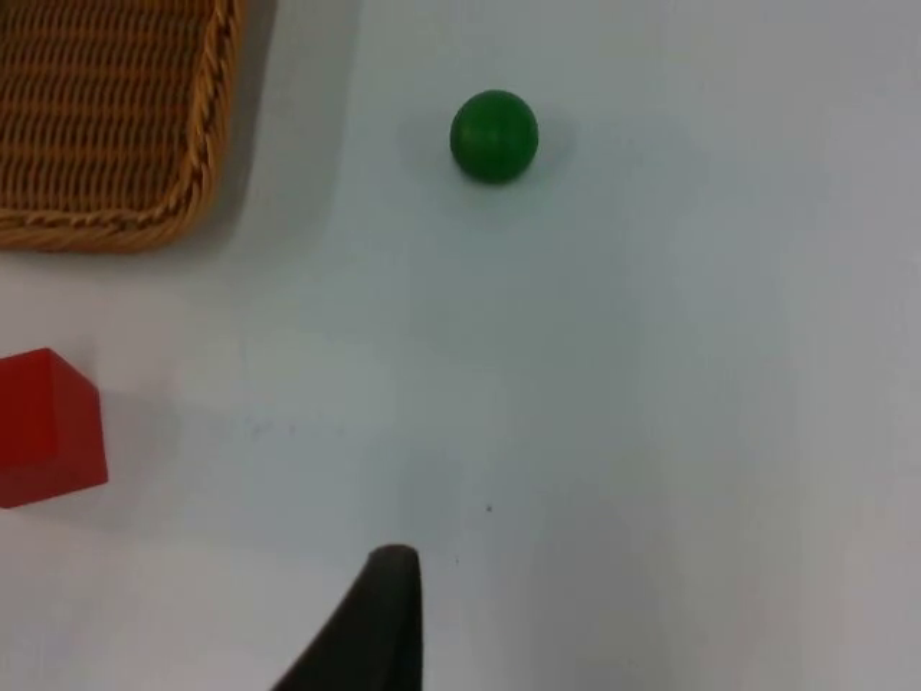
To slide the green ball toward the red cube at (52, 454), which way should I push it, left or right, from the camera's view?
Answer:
left
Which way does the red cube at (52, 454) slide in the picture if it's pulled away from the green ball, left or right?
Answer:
left
